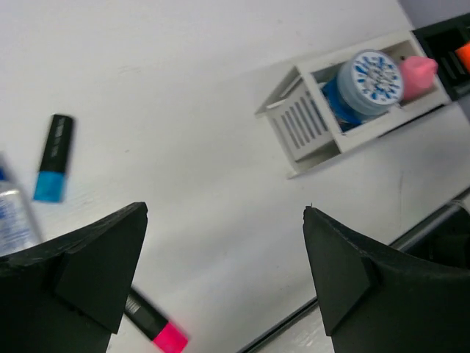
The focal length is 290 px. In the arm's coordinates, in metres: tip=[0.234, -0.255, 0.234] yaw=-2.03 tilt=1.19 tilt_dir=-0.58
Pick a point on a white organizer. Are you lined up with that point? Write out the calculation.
White organizer: pixel (309, 132)
Spot straight below the gripper: (175, 240)
Offset right in the image: about 0.141 m
Offset up in the image: about 0.126 m
Image right, in the arm's axes = (cos(yaw), sin(yaw)) = (cos(-2.03), sin(-2.03)) = (-0.443, -0.896)
Image up, in the arm's axes = (-sin(yaw), cos(yaw)) = (0.896, -0.443)
Move = offset right * image right + offset up * image up = 0.141 * (-0.443, -0.896) + 0.126 * (0.896, -0.443) = (0.050, -0.182) m
Goal = tip + move = (0.234, -0.255) + (0.050, -0.182) = (0.284, -0.437) m
Length of the move = sqrt(0.050^2 + (-0.182)^2) = 0.189 m
Lined up (within 0.02 m)? 0.189 >= 0.02, so no
